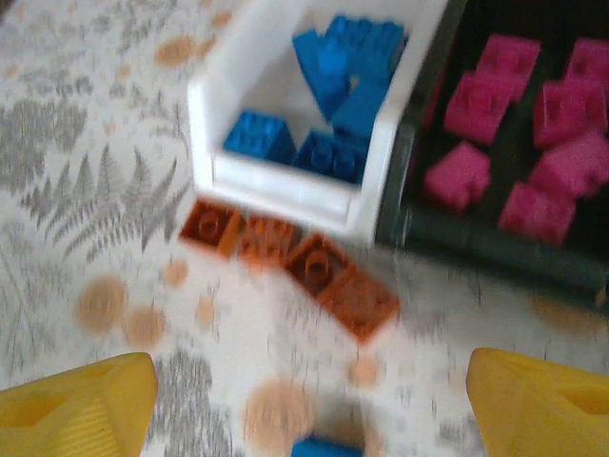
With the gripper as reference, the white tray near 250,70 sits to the left.
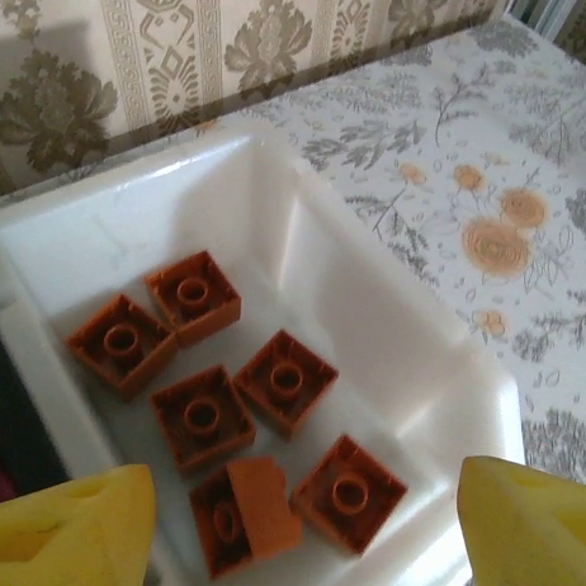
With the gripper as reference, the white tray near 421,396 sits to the right.
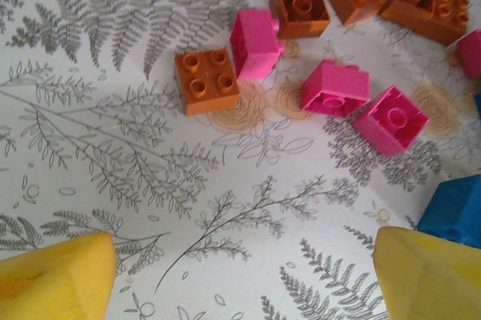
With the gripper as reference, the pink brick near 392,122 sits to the right.
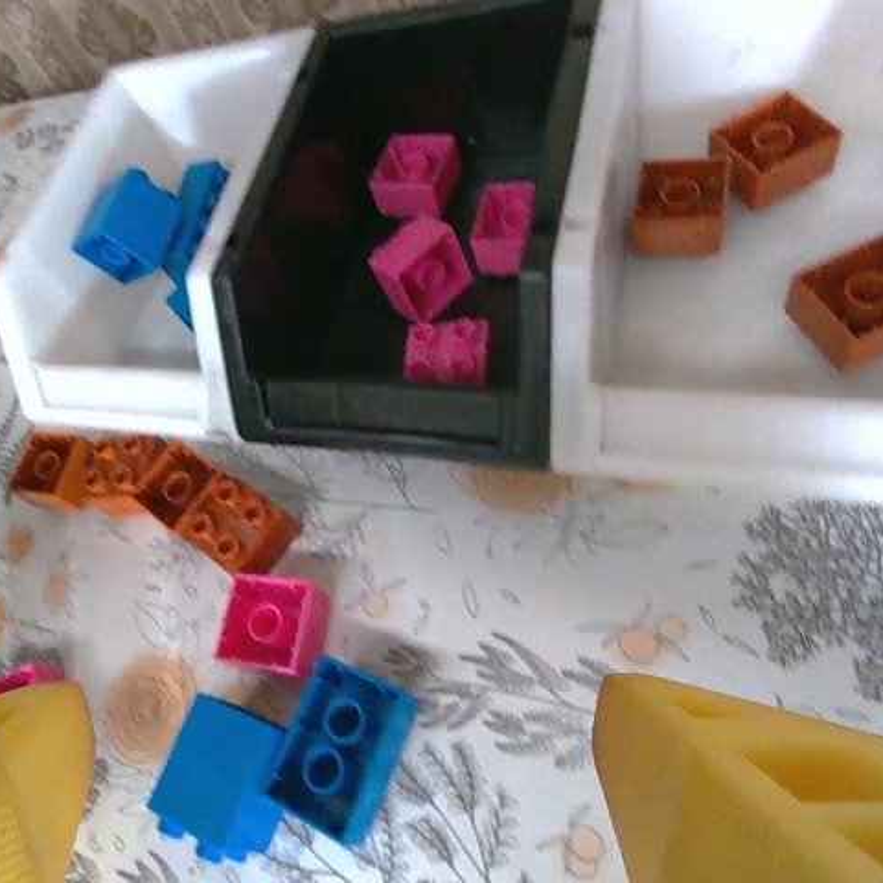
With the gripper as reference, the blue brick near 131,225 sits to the left.
